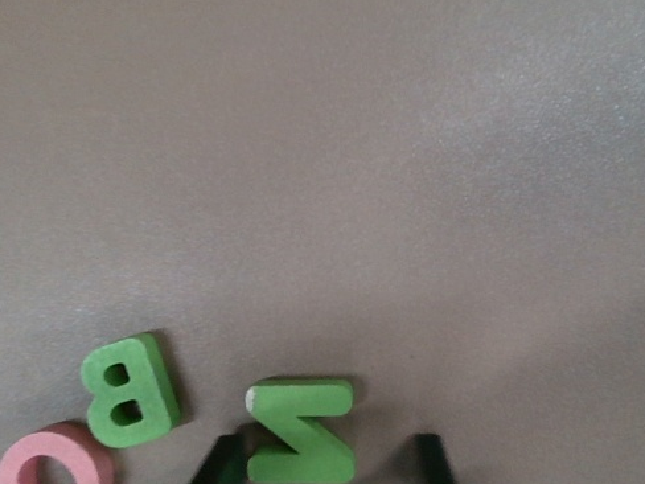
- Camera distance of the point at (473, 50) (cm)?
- about 14.8 cm
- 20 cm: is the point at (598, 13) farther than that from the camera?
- no
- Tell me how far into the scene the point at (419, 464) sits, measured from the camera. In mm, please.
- about 133 mm
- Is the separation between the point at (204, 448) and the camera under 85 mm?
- no
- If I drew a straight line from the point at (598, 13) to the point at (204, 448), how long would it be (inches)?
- about 6.9 in
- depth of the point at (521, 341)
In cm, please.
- about 14.5 cm
